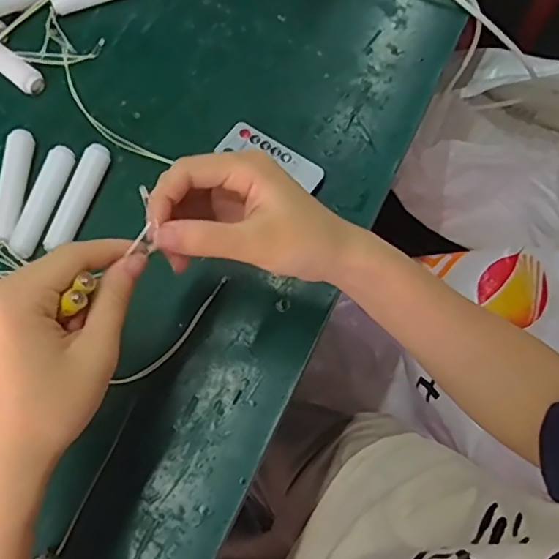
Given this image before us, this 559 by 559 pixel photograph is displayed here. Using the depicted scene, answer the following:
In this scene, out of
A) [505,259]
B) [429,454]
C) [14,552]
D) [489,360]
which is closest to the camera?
[14,552]

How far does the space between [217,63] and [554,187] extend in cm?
42.0

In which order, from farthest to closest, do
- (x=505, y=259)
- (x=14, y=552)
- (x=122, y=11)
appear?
(x=505, y=259) → (x=122, y=11) → (x=14, y=552)

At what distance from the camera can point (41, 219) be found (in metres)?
0.42

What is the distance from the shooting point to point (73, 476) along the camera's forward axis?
36.5 centimetres

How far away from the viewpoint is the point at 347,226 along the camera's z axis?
0.33m

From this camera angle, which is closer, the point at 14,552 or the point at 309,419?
the point at 14,552

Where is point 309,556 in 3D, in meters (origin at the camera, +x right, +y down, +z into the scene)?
(0.030, 0.277, 0.576)

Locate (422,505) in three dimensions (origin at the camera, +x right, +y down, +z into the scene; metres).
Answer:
(0.137, 0.217, 0.551)

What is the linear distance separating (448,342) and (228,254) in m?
0.15

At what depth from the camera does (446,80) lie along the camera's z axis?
601 millimetres

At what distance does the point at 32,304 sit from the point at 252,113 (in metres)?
0.28

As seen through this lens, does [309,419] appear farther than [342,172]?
Yes

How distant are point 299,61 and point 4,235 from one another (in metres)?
0.28

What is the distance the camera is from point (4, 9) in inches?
19.07

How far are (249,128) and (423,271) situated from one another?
19.5 cm

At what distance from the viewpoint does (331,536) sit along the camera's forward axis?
0.56 m

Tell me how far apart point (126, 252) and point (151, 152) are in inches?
7.35

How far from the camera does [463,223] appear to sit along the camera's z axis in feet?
2.54

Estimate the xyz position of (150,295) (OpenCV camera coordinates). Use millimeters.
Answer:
(-96, 12, 428)

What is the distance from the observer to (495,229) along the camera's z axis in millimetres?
757

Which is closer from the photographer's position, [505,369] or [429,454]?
[505,369]

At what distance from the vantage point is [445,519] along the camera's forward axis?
1.661ft
